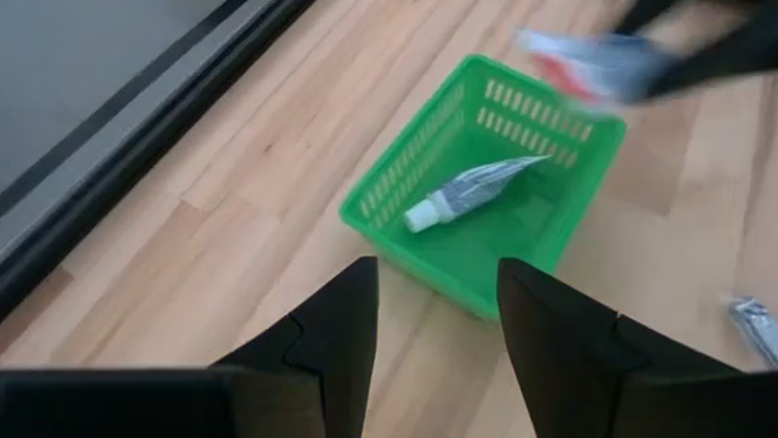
Is the green plastic basket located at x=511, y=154 found on the right side of the jaws from the camera's view?
yes
How far must the jaws travel forward to reach the level of the green plastic basket? Round it.
23 cm
